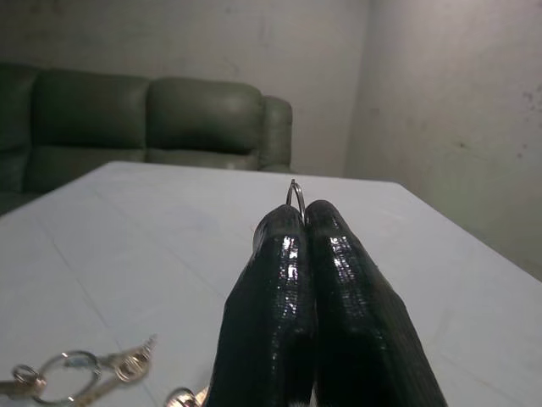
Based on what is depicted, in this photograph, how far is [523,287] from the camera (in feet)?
1.44

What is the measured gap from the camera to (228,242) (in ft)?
1.58

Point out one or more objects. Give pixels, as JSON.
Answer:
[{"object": "thin metal key ring", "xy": [294, 196]}]

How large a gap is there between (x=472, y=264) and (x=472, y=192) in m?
0.52

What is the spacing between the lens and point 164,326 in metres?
0.30

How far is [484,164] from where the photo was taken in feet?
2.93

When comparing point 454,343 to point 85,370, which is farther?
point 454,343

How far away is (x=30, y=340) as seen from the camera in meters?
0.27

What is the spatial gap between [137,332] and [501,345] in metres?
0.33

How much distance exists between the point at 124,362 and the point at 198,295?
0.338 ft

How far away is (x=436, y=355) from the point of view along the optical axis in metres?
0.30

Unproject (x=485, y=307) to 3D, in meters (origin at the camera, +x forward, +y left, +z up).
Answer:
(0.384, -0.242, -0.122)

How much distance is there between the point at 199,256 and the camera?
43.2cm

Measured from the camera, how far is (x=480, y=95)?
0.92 meters

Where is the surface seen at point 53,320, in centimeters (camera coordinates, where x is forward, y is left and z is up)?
(29.3, 18.2, -10.4)

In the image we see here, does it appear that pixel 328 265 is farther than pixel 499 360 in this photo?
No

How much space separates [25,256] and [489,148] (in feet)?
3.25

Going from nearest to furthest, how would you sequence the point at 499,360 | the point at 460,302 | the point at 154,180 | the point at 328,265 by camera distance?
the point at 328,265 < the point at 499,360 < the point at 460,302 < the point at 154,180
